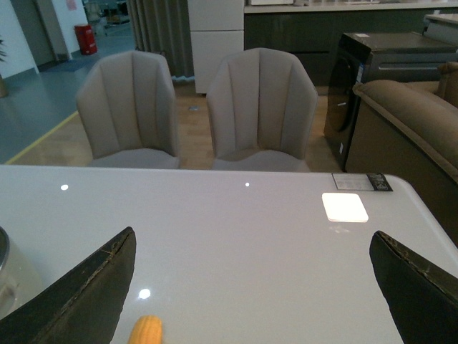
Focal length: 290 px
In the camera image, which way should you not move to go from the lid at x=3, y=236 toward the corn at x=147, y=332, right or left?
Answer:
left
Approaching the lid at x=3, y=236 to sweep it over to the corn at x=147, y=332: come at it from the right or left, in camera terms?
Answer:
left
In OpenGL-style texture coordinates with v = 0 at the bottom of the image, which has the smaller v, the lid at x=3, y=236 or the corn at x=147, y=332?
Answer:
the corn
